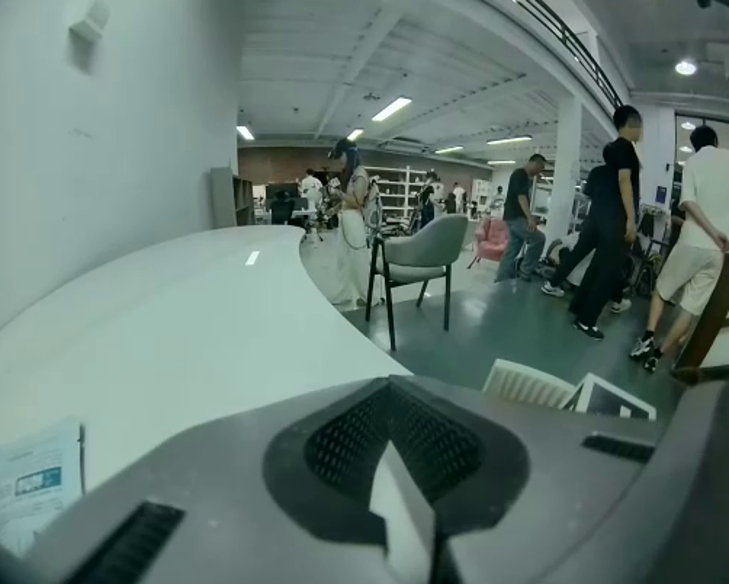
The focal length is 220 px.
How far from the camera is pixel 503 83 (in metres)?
1.880

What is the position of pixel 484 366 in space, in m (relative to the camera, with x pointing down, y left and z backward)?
(0.430, -0.655, -1.095)

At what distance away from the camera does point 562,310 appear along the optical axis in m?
1.582

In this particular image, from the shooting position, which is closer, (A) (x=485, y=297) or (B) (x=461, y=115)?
(A) (x=485, y=297)

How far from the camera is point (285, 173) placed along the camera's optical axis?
183.94 inches

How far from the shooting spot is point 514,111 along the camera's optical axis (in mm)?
2602

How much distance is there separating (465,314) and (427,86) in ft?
10.899

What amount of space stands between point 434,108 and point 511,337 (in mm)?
4126

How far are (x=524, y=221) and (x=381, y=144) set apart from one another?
12.169ft

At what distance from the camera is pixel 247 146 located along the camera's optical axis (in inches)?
170.77

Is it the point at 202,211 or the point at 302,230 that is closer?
the point at 302,230

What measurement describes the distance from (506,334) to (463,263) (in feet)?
7.211

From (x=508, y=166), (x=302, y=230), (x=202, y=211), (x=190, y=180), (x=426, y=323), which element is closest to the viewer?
(x=302, y=230)

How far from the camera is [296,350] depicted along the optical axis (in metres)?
0.177

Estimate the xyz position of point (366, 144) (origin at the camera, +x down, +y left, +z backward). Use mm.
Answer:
(-3279, 5, -4258)

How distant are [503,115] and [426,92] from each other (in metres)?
1.707

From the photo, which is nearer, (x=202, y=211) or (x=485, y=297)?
(x=202, y=211)

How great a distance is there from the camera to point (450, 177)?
4.429 meters

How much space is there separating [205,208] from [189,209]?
230 mm

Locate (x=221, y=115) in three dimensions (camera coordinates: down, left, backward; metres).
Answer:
(-1.237, 1.075, -1.156)

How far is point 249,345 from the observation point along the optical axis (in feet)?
0.589

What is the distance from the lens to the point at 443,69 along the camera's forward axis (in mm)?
1863

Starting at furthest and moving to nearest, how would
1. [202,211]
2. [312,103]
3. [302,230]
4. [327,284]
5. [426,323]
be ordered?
[312,103] > [327,284] > [426,323] > [202,211] > [302,230]
